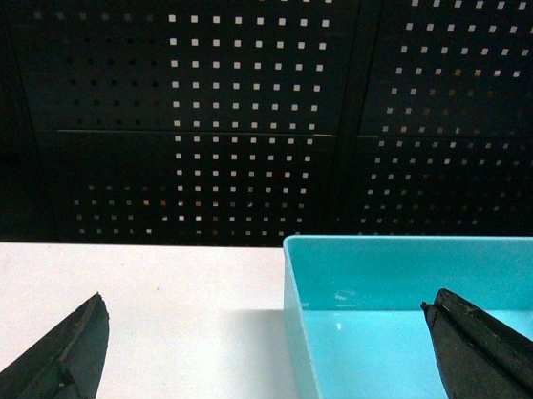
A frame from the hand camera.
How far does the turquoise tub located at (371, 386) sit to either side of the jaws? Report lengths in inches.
4.5 in right
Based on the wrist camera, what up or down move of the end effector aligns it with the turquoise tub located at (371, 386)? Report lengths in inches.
9.3 in down
